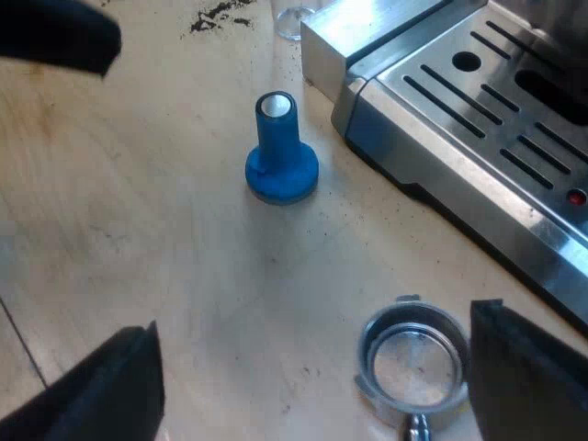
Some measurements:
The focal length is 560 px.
- distant one of the point at <219, 226>, the point at <293, 359>: point at <219, 226>
- distance camera to the coffee machine @ <477, 111> (centimetres): 34.6
- lens-to-metal holder @ <411, 358> distance (centimetres): 32.4
- camera depth of the point at <186, 413> (centimetres): 31.1
- more remote of the point at <561, 393> and the point at <566, 58>: point at <566, 58>
- line length the metal holder @ <411, 358> to the coffee machine @ <477, 111> (centimetres): 15.5
- shallower of the point at <47, 96> and the point at <0, 268>: point at <0, 268>
